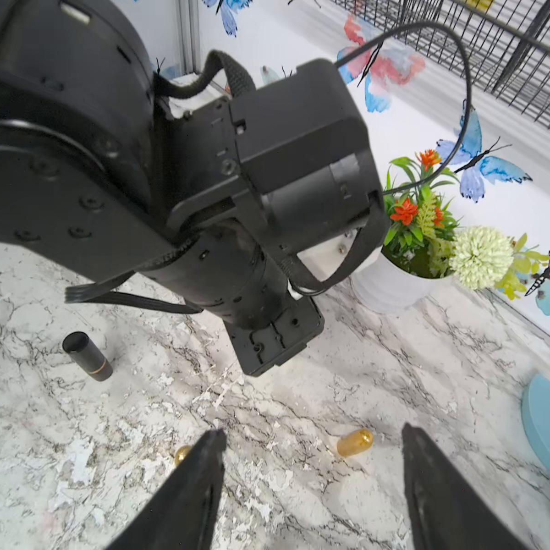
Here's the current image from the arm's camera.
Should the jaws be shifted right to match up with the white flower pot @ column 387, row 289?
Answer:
yep
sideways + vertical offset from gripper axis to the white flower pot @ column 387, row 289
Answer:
9.9 centimeters right / 10.0 centimeters down
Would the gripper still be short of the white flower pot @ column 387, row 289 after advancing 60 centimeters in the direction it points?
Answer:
nope
